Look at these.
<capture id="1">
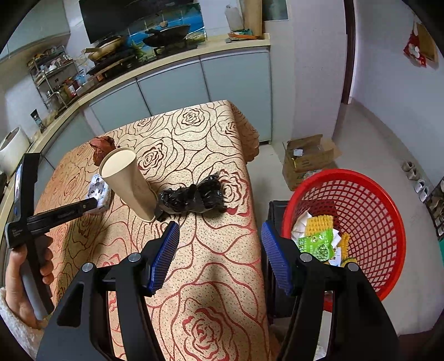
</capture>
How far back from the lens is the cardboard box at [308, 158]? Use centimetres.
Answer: 81.5
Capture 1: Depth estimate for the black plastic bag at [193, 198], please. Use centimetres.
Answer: 18.1
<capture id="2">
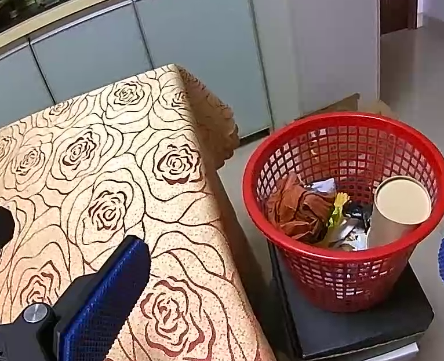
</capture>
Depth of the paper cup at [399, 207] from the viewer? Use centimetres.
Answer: 28.0
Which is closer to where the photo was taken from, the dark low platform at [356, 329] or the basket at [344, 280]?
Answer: basket
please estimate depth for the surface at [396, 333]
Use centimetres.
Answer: 38.3
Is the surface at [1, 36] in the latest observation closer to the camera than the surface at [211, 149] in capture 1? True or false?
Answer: false
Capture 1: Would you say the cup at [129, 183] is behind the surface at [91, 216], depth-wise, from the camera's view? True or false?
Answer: false
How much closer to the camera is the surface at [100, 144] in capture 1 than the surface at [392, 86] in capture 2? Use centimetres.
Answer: 131.4
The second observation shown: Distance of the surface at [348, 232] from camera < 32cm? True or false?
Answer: false
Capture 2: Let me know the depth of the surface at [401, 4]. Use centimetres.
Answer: 189.1
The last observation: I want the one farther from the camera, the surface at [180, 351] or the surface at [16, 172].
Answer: surface at [16, 172]
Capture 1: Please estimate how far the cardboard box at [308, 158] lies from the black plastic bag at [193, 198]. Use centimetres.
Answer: 81.7
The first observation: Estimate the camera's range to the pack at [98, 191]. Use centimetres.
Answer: 23.2
